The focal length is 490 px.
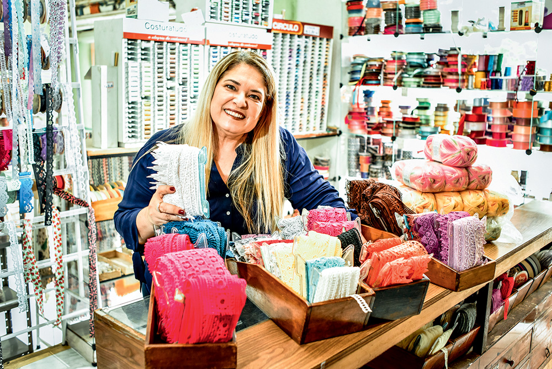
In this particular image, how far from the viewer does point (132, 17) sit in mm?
3260

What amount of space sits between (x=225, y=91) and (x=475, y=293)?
131cm

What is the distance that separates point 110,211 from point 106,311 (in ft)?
6.78

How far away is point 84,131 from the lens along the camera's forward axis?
9.42 feet

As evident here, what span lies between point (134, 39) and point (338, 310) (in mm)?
2572

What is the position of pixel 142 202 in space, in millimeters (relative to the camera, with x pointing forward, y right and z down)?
(1930, -522, 71)

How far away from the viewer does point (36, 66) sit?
95.3 inches

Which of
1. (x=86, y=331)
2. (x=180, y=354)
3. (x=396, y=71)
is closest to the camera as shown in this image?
(x=180, y=354)

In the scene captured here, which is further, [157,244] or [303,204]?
[303,204]

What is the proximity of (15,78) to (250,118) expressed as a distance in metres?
1.20

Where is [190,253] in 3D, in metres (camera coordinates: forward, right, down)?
(1.14, -0.20, 0.16)

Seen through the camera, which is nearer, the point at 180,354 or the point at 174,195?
the point at 180,354

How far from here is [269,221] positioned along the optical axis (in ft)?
6.90

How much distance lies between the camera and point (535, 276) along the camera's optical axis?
2.58 metres

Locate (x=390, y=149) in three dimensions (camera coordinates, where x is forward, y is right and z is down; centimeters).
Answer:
(429, 99, -31)

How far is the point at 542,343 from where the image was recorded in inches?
102

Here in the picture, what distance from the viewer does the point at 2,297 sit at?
2891 mm

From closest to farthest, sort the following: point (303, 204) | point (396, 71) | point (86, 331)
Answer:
point (303, 204) → point (86, 331) → point (396, 71)

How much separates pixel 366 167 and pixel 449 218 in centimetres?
287

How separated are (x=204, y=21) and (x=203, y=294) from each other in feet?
9.62

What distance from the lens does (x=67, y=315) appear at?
292cm

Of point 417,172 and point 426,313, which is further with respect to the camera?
point 417,172

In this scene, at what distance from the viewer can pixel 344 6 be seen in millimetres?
4387
